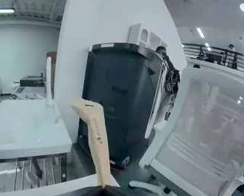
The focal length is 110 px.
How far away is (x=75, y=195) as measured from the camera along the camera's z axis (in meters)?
0.059

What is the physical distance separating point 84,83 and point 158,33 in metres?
2.230

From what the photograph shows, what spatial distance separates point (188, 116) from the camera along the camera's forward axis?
0.452 metres

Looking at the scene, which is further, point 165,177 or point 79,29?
point 79,29

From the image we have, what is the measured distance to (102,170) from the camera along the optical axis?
0.308ft

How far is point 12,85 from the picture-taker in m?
2.858

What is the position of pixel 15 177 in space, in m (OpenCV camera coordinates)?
(-0.912, 0.621, 0.529)

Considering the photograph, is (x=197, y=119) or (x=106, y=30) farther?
(x=106, y=30)

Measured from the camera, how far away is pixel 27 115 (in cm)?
61.9

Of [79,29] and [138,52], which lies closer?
[138,52]

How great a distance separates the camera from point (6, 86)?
276.2cm

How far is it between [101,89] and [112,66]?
0.204 metres

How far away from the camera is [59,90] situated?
903 mm

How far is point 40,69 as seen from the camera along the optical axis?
333.5 centimetres

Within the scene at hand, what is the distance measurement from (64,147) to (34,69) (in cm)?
408.2

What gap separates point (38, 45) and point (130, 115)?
13.337 ft

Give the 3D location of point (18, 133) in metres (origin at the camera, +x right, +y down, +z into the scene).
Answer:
(-0.566, 0.158, 0.445)

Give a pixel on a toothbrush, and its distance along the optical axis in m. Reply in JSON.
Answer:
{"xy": [91, 132], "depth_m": 0.112}
